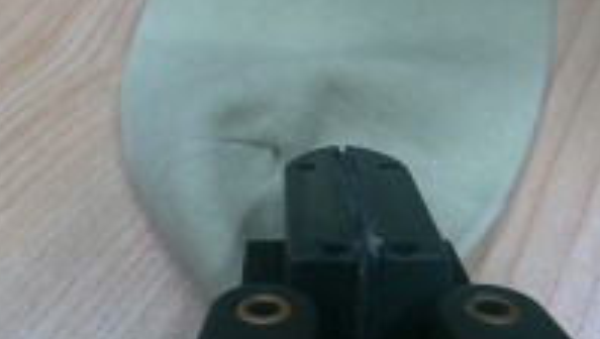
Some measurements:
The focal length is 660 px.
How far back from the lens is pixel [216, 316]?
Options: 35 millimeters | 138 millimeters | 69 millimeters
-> 69 millimeters
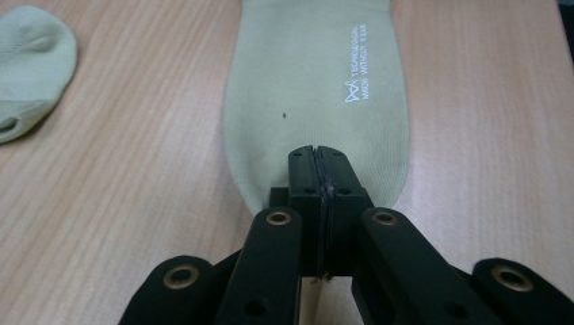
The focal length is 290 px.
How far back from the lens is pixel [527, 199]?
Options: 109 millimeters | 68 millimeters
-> 109 millimeters
